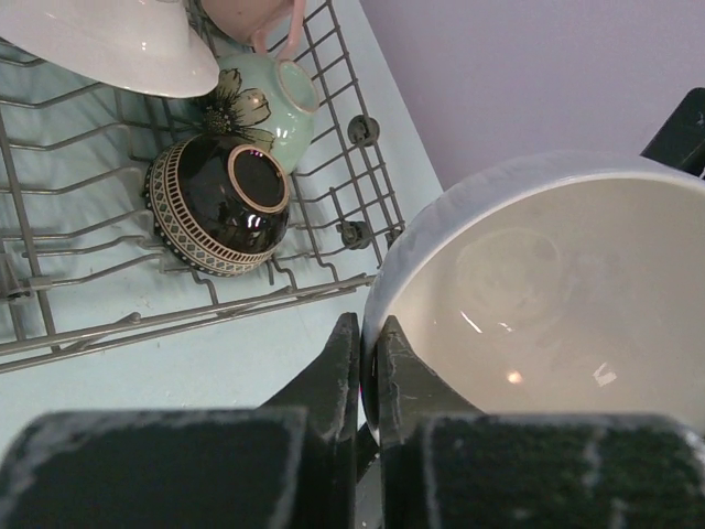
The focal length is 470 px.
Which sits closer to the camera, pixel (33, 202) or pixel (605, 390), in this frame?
Pixel (605, 390).

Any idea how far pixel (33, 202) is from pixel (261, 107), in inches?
Approximately 7.2 in.

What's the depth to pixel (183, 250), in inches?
Approximately 13.4 in.

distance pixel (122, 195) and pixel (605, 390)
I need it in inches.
Approximately 12.6 in.

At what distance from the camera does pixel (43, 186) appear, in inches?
Approximately 11.7 in.

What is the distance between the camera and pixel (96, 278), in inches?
Approximately 12.0 in.

